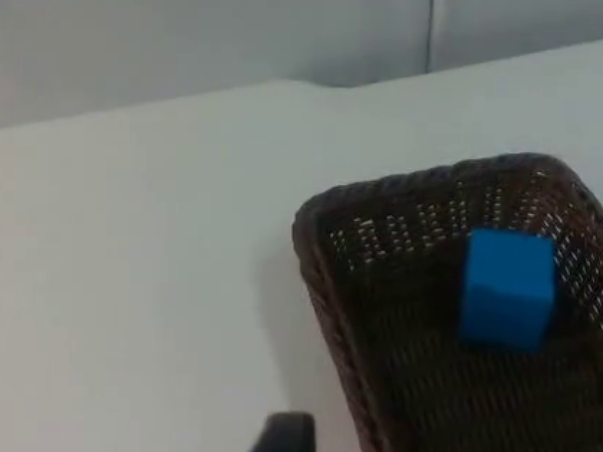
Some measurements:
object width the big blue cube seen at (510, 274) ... 5.0 centimetres
